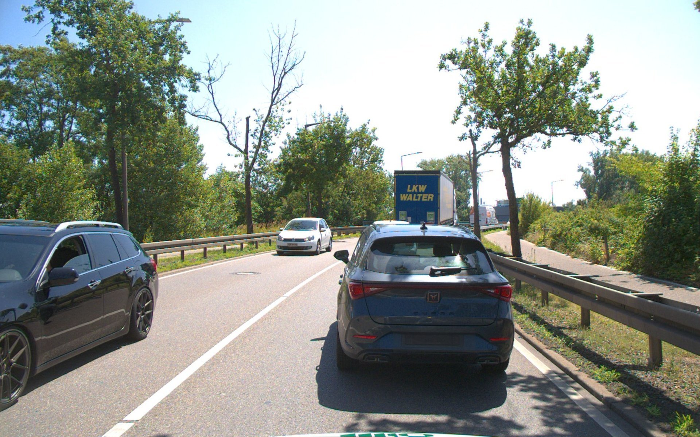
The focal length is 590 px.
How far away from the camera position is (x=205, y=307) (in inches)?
391

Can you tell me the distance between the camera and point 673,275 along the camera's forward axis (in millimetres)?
13050

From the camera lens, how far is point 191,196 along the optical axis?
29578 millimetres

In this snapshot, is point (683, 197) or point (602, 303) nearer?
point (602, 303)

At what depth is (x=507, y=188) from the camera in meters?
15.3

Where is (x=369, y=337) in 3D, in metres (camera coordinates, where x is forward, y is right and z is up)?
(4.94, 0.12, -0.98)

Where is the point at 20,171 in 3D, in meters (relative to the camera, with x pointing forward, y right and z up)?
(28.92, -16.46, 2.03)

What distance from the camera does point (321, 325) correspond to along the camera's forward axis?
844 cm

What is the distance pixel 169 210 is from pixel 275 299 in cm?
2025

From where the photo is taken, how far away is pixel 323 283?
13946mm

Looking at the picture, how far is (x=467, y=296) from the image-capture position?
16.5 feet

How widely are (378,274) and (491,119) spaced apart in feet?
35.8

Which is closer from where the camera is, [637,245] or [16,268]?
[16,268]

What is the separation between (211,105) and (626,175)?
1690 centimetres

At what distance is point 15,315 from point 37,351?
0.36 m

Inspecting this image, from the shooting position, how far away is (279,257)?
22297mm

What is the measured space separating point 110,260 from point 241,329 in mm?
1928

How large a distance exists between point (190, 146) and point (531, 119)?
20.2 meters

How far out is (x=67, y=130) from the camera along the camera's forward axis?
42.6 metres

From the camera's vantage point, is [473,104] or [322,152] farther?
[322,152]

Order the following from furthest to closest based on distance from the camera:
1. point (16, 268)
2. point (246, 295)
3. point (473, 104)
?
point (473, 104)
point (246, 295)
point (16, 268)

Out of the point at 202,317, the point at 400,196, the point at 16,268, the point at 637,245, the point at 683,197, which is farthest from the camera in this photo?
the point at 400,196

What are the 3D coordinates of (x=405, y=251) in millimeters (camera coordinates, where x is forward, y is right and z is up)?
(5276, 444, -315)
